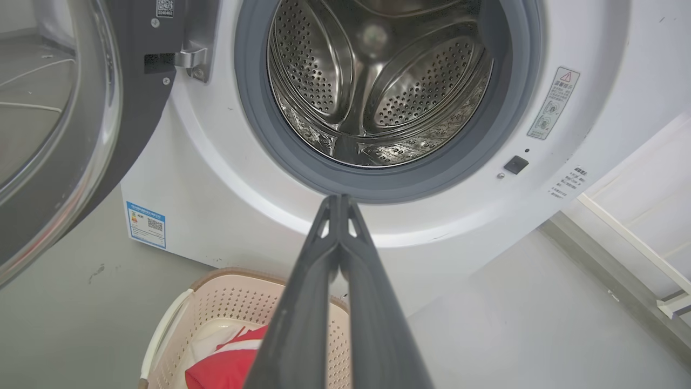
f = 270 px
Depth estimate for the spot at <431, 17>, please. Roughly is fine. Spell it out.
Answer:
twenty-four inches
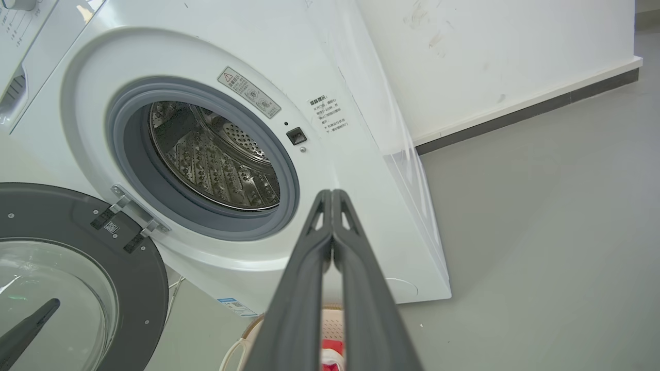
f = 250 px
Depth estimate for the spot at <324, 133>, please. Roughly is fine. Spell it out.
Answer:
thirteen inches
